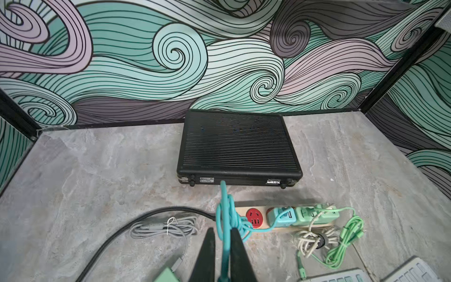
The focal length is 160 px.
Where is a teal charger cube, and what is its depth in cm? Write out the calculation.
Position in the image: (287, 219)
Edge pixels: (267, 217), (295, 216)
Apparent size = √((295 − 267)² + (217 − 216)²) = 28 px
Actual size ≈ 5.2 cm
Distance from the camera = focal length × actual size / apparent size = 160 × 5.2 / 28 = 29.7 cm
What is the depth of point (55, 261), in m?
0.287
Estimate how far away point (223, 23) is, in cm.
38.5
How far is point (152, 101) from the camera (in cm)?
49.4
